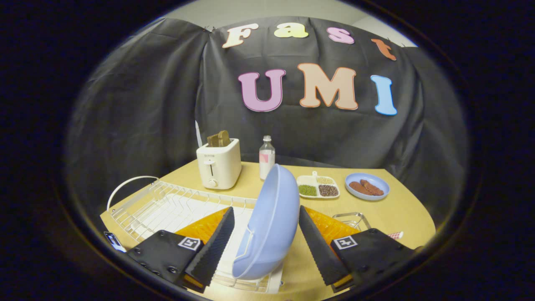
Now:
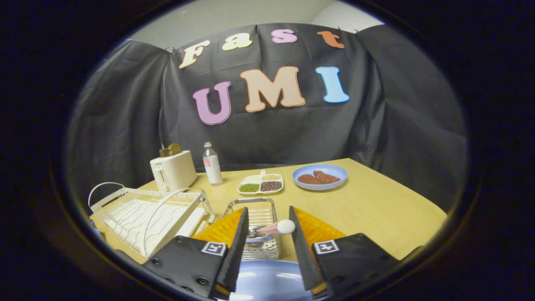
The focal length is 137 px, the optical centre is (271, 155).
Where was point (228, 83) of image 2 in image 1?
[282, 72]
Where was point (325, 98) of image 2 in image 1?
[376, 107]
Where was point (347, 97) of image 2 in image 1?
[395, 111]
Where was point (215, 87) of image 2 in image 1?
[267, 73]
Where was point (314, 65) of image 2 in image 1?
[369, 72]
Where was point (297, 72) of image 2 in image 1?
[354, 76]
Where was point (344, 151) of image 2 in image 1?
[382, 162]
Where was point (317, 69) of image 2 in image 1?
[372, 77]
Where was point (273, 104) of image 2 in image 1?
[328, 103]
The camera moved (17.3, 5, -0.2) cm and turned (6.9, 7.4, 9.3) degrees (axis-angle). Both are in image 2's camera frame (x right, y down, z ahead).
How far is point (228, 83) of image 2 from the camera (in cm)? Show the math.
Match in image 1: (282, 72)
Lens distortion: too large to triangulate
Estimated depth ≈ 77.1 cm
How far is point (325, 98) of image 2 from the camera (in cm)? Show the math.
Match in image 1: (376, 107)
Lens distortion: too large to triangulate
Estimated depth ≈ 71.4 cm
